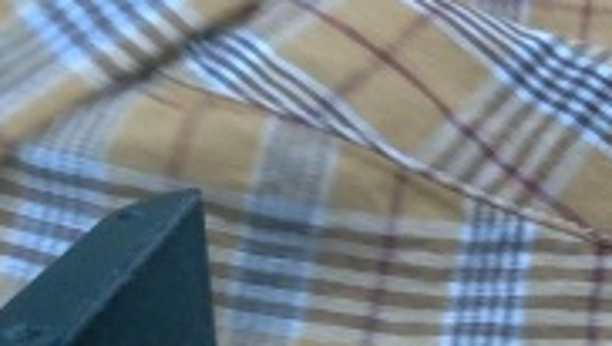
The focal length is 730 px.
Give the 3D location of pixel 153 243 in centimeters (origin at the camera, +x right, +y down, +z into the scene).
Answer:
(-1.6, 0.7, 8.1)

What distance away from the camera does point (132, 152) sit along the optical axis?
0.109m

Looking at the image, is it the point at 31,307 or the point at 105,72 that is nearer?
the point at 31,307

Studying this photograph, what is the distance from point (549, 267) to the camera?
0.102m

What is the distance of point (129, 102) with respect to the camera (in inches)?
4.80

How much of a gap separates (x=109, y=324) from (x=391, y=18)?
0.235 feet

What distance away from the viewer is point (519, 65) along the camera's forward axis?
0.364 feet

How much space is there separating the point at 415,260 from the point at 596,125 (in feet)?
0.111

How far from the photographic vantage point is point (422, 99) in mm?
114

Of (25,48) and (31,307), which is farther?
(25,48)

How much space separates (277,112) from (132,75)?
0.027 m

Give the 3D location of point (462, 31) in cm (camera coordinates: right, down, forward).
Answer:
(2.5, -2.3, 11.6)

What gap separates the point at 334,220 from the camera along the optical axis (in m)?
0.110

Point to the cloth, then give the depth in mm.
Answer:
(526,122), 109 mm

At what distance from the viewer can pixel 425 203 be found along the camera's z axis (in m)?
0.110

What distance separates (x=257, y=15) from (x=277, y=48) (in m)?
0.011

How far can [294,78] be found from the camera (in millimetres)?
119
